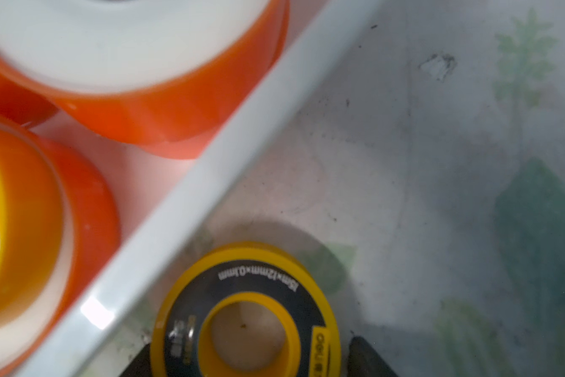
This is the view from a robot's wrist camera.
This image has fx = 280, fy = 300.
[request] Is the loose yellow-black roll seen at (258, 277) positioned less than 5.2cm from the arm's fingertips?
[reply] Yes
